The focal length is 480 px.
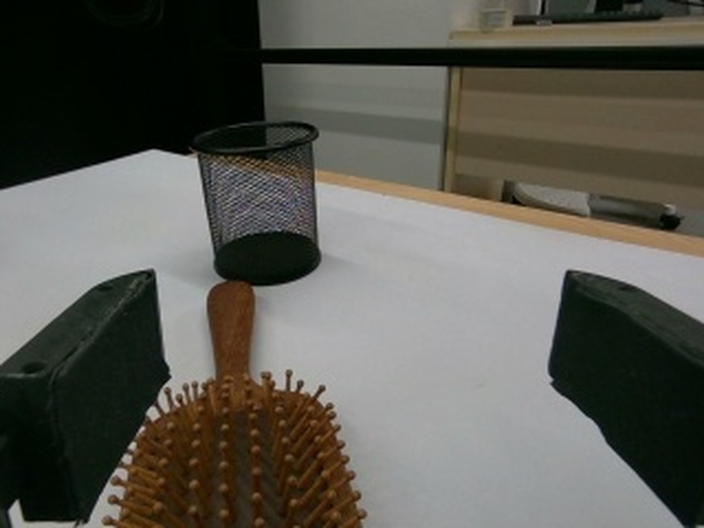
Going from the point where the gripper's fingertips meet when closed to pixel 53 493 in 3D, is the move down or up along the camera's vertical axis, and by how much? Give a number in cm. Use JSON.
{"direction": "down", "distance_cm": 2.4}

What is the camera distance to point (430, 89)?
1.469 metres

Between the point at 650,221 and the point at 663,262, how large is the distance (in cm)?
177.3

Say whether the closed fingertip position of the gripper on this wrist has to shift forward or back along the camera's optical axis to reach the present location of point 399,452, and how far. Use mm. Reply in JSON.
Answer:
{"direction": "forward", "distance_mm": 95}

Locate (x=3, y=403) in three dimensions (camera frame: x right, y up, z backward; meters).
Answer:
(-0.046, -0.018, -0.059)

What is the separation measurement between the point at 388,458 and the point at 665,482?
0.466 feet

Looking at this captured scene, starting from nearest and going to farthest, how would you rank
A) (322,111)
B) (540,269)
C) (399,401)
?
(399,401) → (540,269) → (322,111)

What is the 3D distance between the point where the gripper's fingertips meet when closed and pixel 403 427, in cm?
12.8

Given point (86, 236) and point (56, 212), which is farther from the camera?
point (56, 212)

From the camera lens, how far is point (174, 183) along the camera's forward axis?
1.803ft

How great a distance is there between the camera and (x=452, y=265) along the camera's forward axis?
0.365m

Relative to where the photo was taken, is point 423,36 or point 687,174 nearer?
point 687,174

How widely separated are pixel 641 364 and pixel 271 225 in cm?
26.5

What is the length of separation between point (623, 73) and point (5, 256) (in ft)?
4.404

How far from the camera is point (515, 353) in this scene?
0.887ft

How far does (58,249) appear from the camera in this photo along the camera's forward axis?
38.9cm

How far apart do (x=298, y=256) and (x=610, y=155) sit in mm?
1243

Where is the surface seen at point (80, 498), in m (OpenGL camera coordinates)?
(-0.039, -0.034, -0.065)

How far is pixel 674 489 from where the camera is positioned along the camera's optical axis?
0.244 feet

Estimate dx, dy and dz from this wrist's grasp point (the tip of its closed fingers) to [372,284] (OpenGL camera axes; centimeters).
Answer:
(1.4, -0.6, -22.5)

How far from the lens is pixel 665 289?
33.2 centimetres

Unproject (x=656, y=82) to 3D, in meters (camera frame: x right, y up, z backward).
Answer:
(0.718, 0.430, -1.187)

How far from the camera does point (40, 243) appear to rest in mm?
401

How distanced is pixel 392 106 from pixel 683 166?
80.1cm

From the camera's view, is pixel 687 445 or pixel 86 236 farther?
pixel 86 236

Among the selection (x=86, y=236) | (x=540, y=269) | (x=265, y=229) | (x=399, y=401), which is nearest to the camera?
(x=399, y=401)

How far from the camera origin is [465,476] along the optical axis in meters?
0.198
